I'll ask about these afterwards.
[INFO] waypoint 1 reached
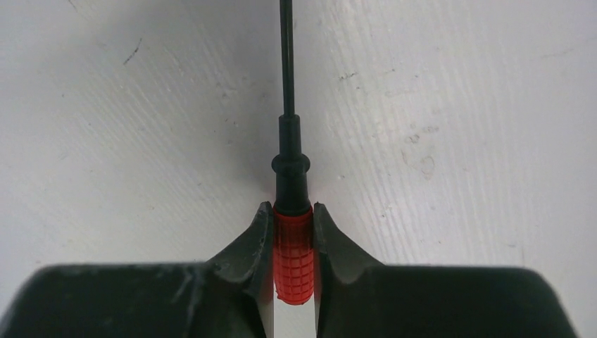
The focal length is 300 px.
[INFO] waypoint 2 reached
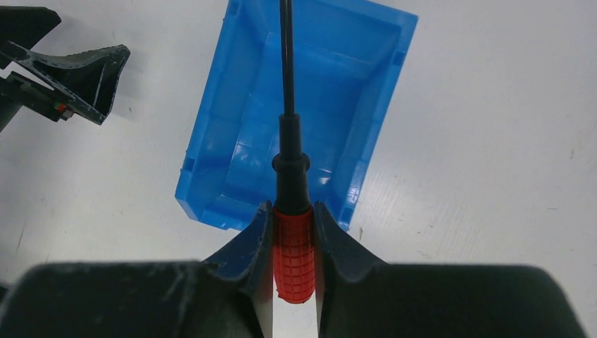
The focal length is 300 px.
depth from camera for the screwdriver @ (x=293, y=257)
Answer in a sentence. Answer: The screwdriver @ (x=293, y=257) appears at a camera distance of 5.1in.
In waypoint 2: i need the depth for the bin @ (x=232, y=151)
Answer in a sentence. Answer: The camera sees the bin @ (x=232, y=151) at a depth of 14.3in.
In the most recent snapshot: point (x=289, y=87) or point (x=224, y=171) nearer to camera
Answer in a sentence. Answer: Of point (x=289, y=87) and point (x=224, y=171), nearest the camera position is point (x=289, y=87).
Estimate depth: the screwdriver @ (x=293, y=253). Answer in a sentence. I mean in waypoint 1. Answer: From the lens, the screwdriver @ (x=293, y=253) is about 5.2in away.
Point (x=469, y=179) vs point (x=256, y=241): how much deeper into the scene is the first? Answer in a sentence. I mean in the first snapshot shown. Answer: The extra depth of point (x=469, y=179) over point (x=256, y=241) is 2.8in.
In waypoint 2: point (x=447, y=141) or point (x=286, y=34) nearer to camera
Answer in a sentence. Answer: Measured from the camera, the closer of point (x=447, y=141) and point (x=286, y=34) is point (x=286, y=34).
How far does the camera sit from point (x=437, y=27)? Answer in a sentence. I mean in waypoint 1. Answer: Point (x=437, y=27) lies at roughly 4.9in from the camera.
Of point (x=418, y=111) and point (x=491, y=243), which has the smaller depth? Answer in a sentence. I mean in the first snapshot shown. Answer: For point (x=418, y=111) versus point (x=491, y=243), closer to the camera is point (x=418, y=111).
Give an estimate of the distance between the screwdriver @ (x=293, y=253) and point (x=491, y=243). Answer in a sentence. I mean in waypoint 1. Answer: The distance separating the screwdriver @ (x=293, y=253) and point (x=491, y=243) is roughly 5.3in.
